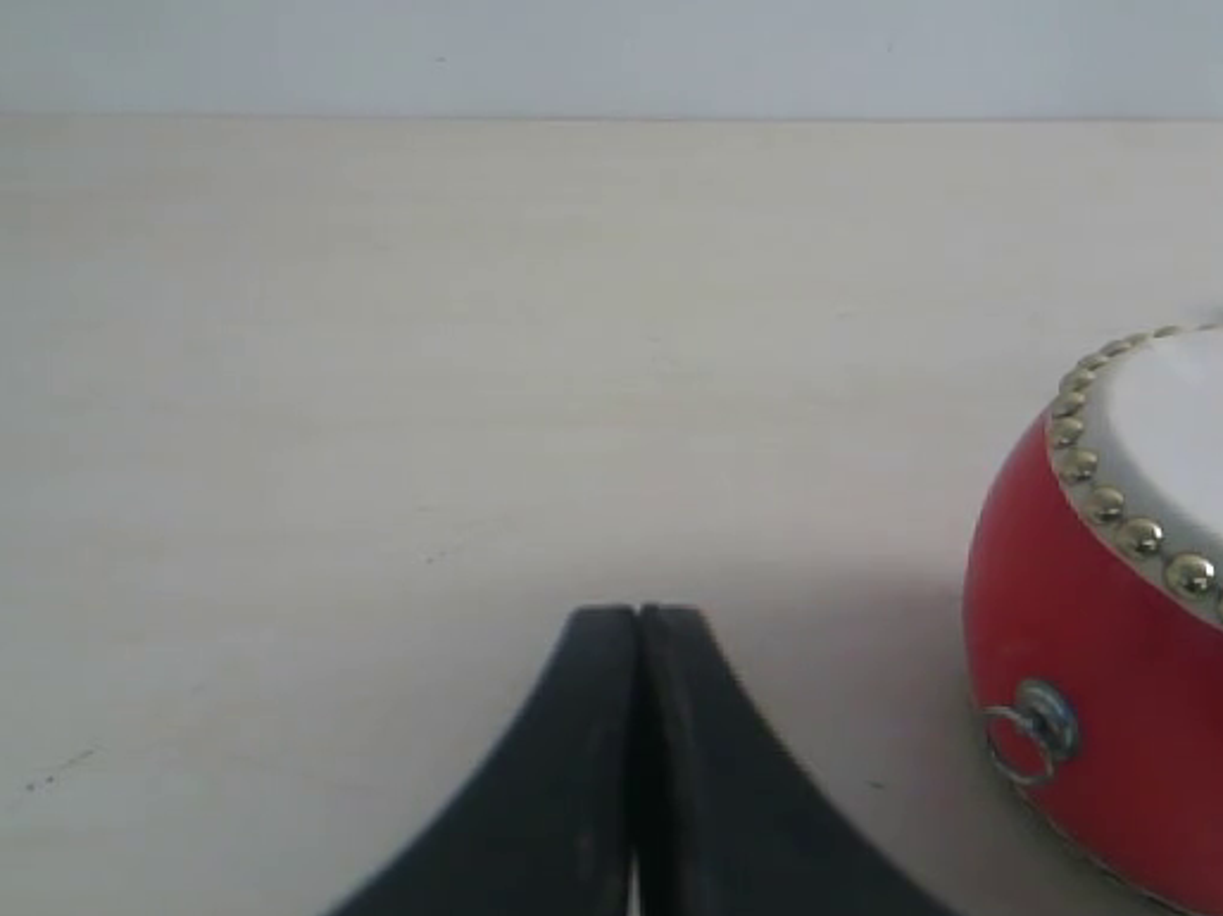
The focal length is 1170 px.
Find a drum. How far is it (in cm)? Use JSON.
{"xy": [1181, 598], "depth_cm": 23.9}
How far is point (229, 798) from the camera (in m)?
0.301
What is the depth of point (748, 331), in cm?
49.4
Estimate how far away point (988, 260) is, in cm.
55.7
